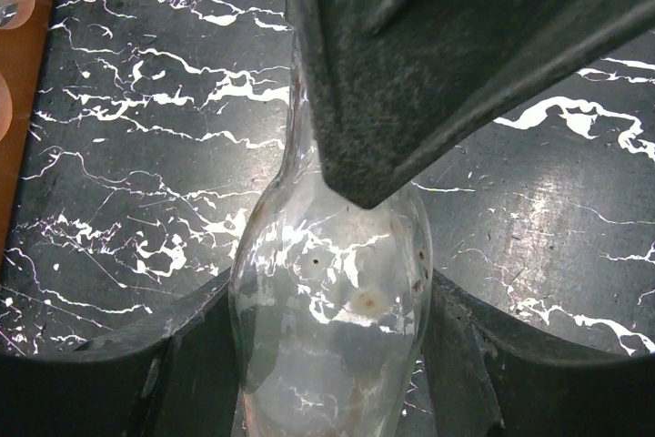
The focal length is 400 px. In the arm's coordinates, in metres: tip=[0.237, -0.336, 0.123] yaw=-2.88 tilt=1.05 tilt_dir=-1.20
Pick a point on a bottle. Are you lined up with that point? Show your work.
Bottle: pixel (330, 287)
Spot straight below the gripper: (332, 269)
Gap right in the image ≈ 0.009 m
Gap up in the image ≈ -0.006 m
Image right, in the arm's axes = (cos(yaw), sin(yaw)) = (cos(-2.88), sin(-2.88)) = (-0.966, -0.259)
Image up, in the arm's axes = (-sin(yaw), cos(yaw)) = (0.259, -0.966)
Move = gap right · image right + gap up · image up = 0.009 · (-0.966, -0.259) + (-0.006) · (0.259, -0.966) = (-0.010, 0.003) m
Target = tip + move = (0.237, -0.336) + (-0.010, 0.003) = (0.227, -0.333) m
Distance to move = √((-0.010)² + 0.003²) = 0.010 m
Lined up (within 0.02 m)? 0.010 < 0.02, so yes
